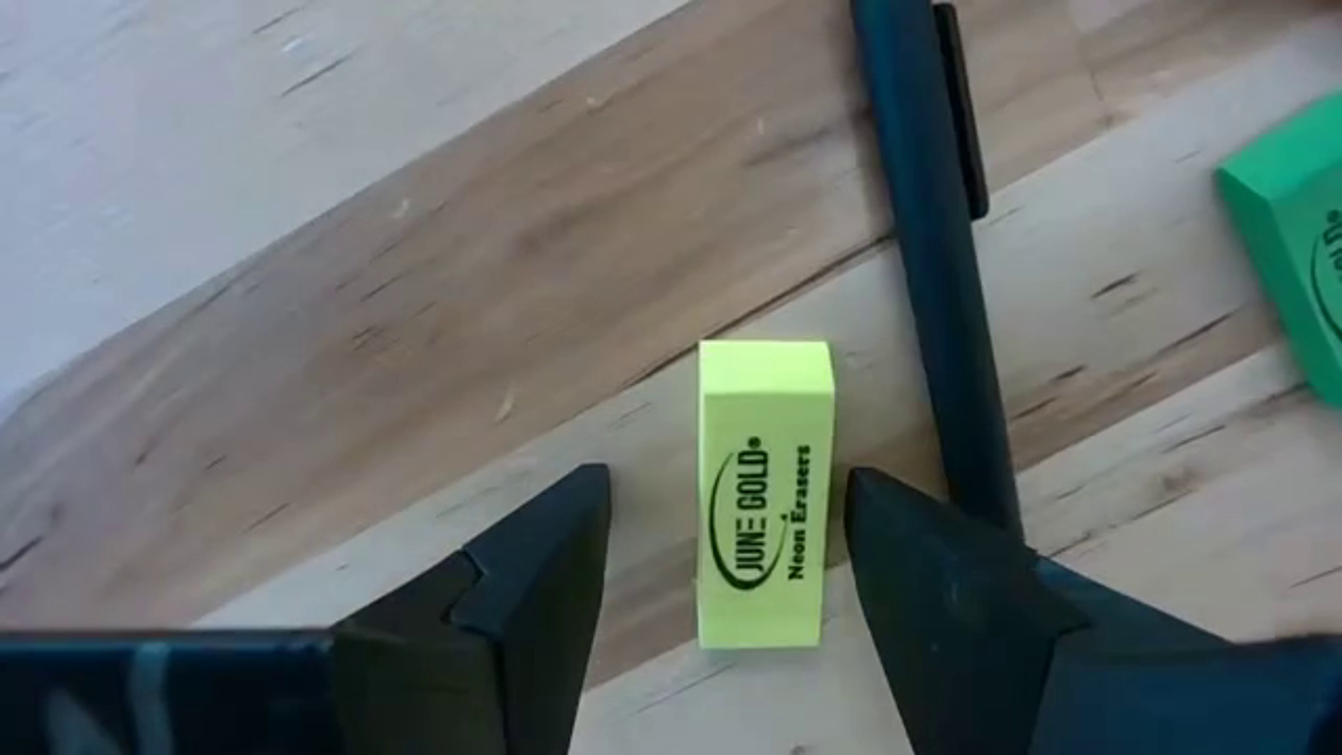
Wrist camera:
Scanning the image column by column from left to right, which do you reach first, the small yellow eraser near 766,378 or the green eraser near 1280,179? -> the small yellow eraser
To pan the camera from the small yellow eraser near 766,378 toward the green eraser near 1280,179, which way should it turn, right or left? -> right
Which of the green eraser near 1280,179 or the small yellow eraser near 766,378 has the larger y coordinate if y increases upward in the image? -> the green eraser
